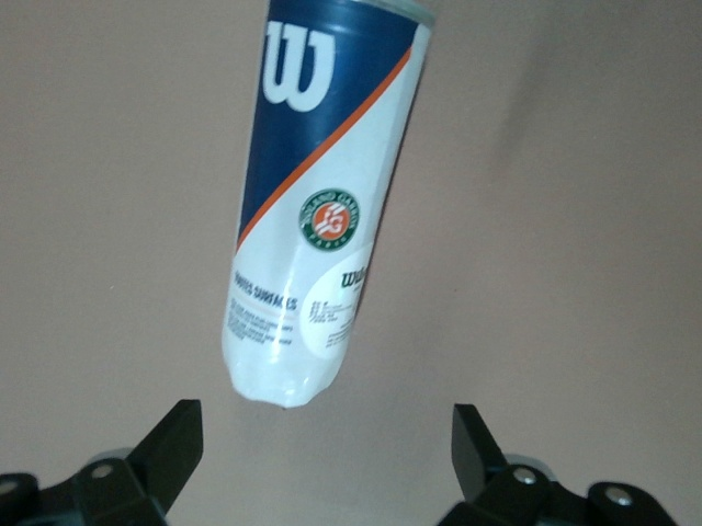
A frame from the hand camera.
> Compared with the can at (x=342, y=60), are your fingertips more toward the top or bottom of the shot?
bottom
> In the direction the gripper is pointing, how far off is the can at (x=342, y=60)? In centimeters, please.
1.6
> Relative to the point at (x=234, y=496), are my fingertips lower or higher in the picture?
higher
